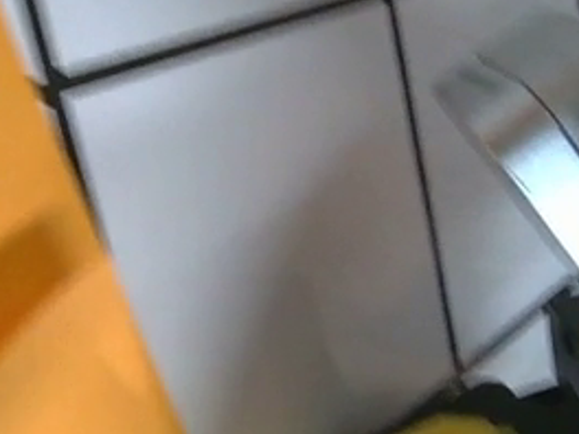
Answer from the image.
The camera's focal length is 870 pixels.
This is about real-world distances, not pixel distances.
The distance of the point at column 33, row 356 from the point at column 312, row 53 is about 9 cm.
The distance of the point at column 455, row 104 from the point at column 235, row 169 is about 5 cm.
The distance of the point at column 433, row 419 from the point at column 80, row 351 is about 7 cm.
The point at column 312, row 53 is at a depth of 19 cm.
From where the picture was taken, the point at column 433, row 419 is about 18 cm away.
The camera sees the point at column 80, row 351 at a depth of 14 cm.
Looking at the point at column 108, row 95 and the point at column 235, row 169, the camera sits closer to the point at column 108, row 95.
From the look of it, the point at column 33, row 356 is 14 cm from the camera.
